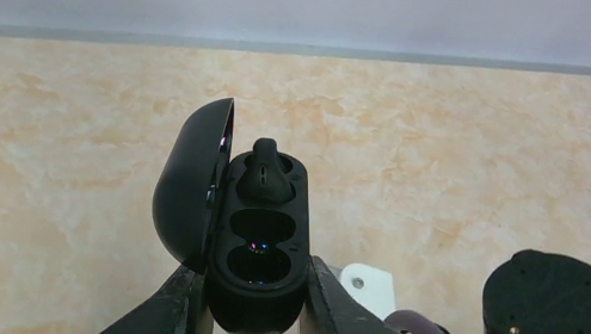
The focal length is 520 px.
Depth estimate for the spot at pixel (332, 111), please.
That's 62.3 centimeters.
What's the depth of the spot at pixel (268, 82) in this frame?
Approximately 61.8 centimeters.
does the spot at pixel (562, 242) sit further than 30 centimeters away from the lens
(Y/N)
Y.
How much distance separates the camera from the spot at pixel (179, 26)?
Looks like 62.6 centimeters.
